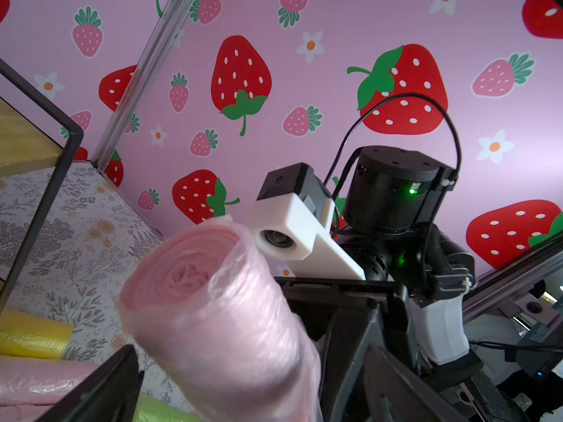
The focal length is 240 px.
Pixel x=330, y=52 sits 56.7 cm from the camera.
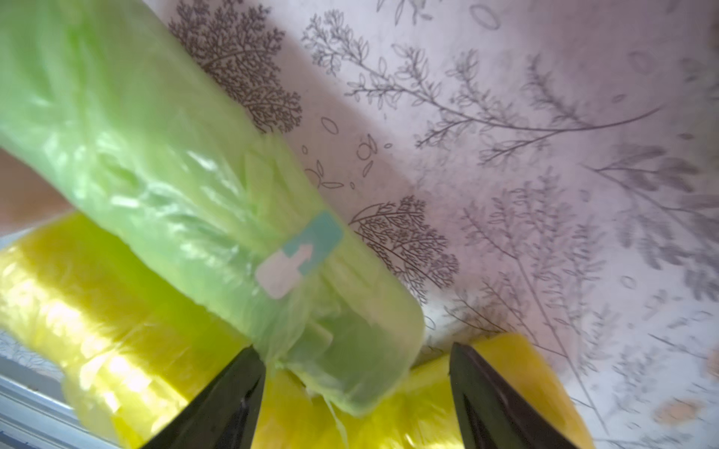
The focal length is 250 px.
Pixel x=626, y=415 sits 14.2 cm from the camera.
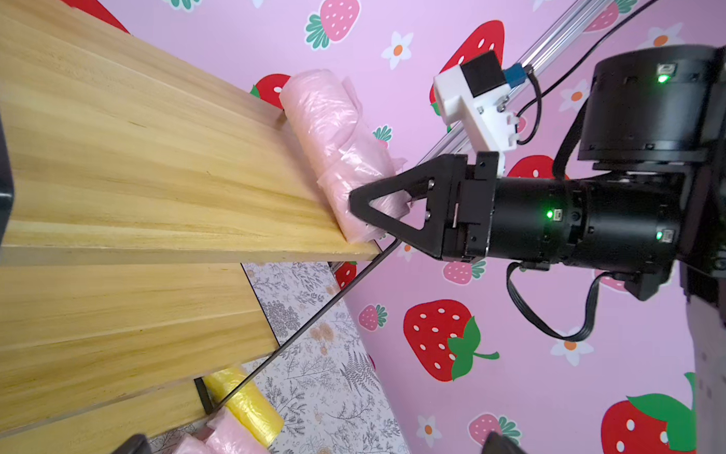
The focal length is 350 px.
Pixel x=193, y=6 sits 46.9 cm from the camera.
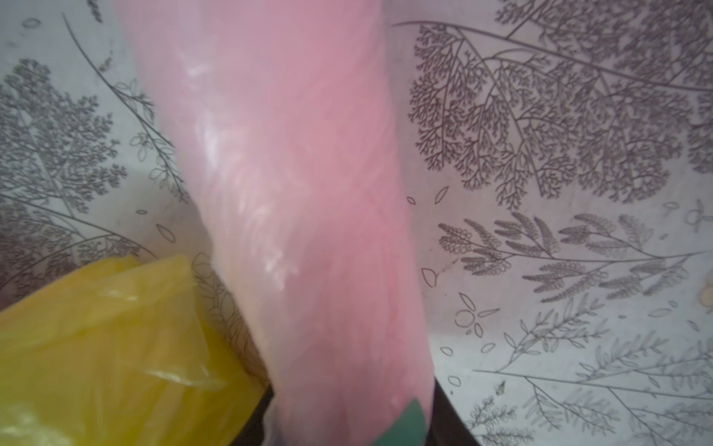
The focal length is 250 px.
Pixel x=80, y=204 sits 9.4 cm from the camera.
